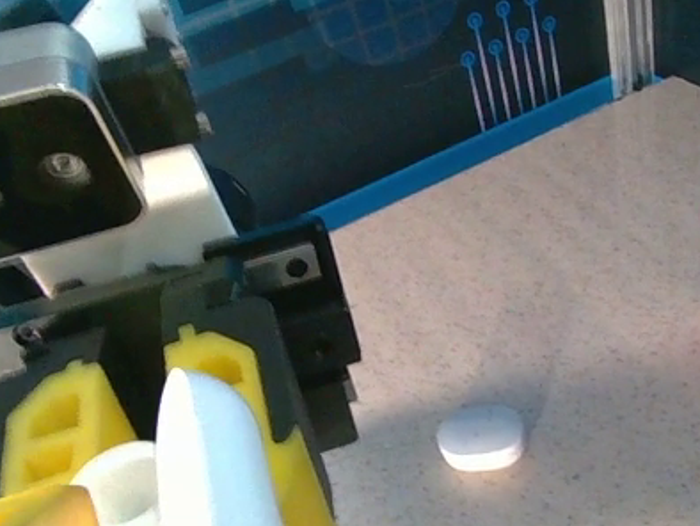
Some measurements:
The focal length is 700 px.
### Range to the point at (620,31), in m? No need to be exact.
About 0.81 m from the camera.

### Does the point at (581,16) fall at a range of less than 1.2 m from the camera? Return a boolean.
true

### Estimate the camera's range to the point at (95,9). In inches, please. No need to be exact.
Close to 7 in.

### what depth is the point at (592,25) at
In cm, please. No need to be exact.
82 cm or so.

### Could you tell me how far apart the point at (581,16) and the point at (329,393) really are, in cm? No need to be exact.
Close to 76 cm.

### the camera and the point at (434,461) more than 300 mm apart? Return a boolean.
true

